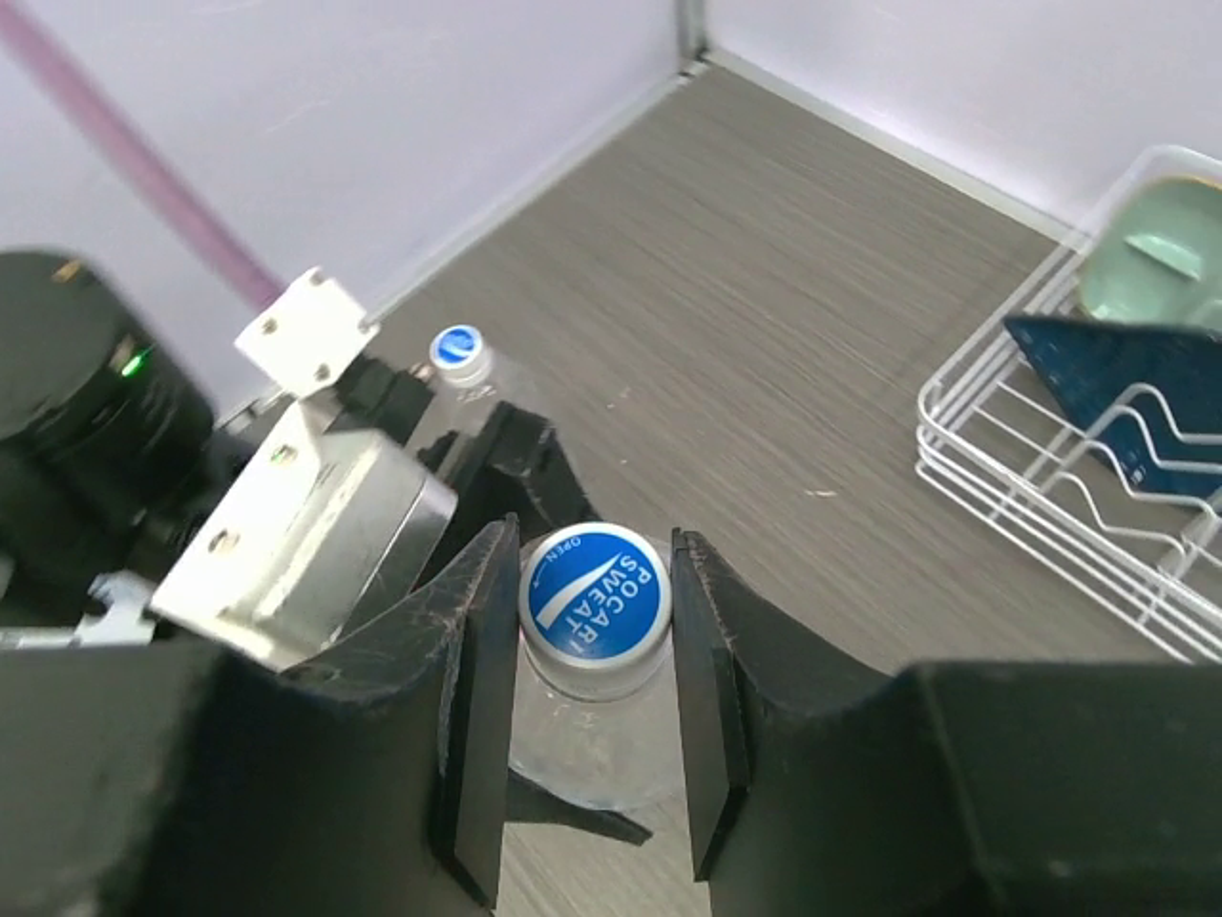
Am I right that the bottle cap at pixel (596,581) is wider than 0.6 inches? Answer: yes
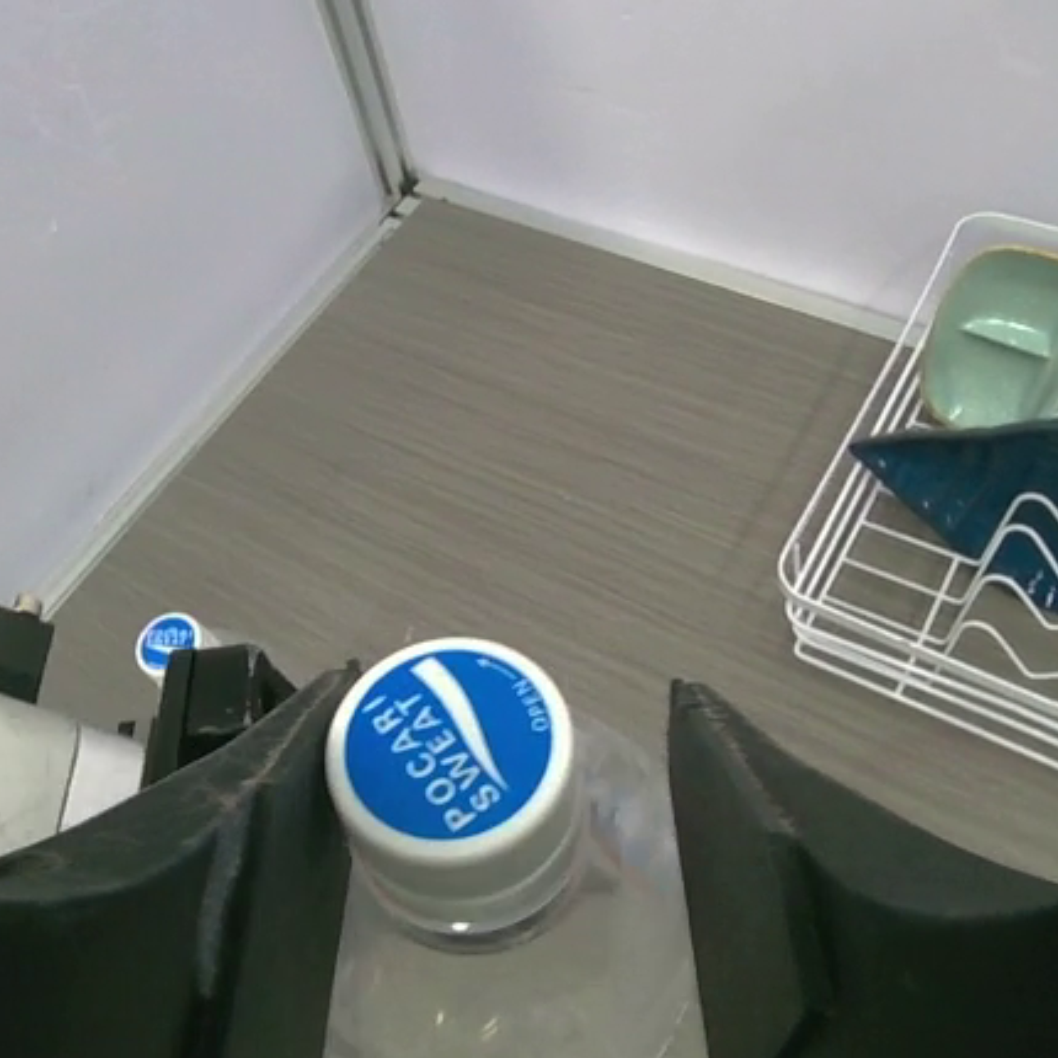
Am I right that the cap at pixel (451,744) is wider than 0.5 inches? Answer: yes
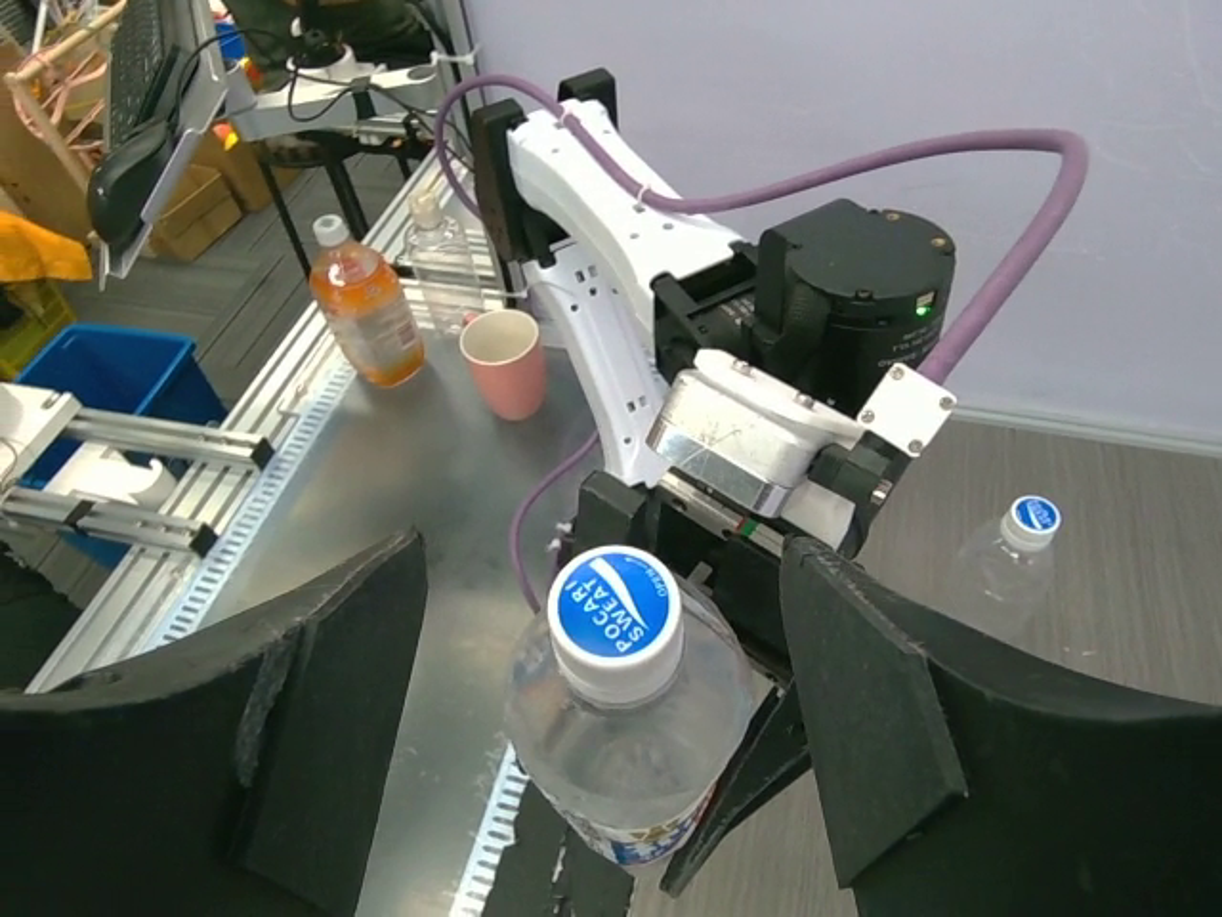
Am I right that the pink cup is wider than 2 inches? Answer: yes
